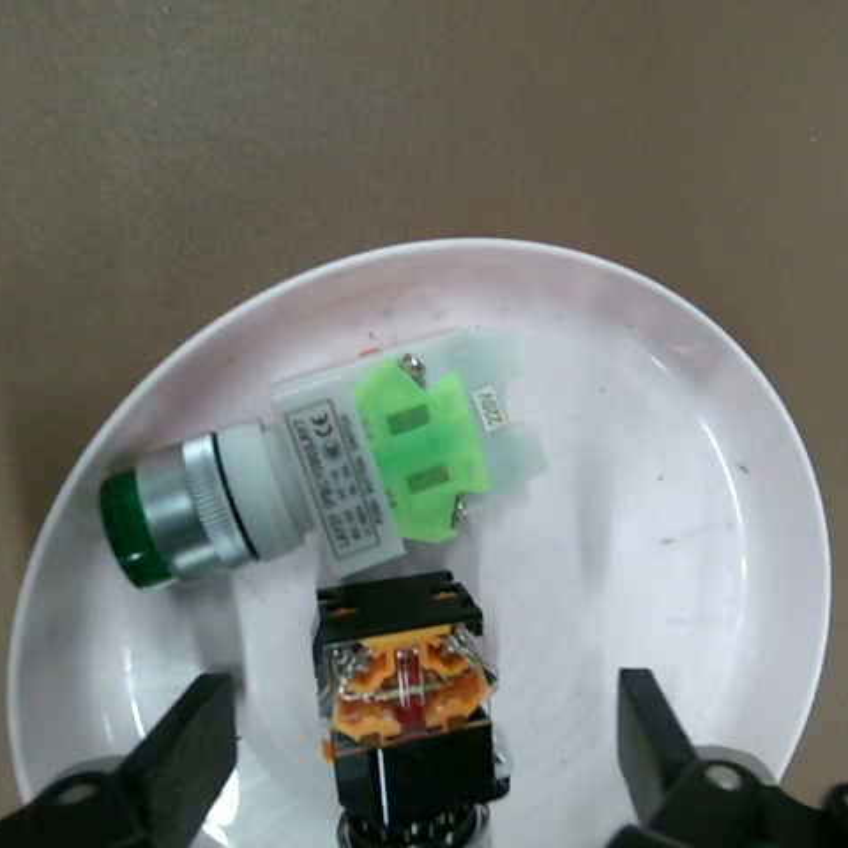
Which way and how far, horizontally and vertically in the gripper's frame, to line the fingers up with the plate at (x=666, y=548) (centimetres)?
Go 6.1 cm to the right and 3.0 cm up.
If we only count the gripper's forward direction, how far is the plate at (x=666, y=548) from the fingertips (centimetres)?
About 1.7 cm along the axis.
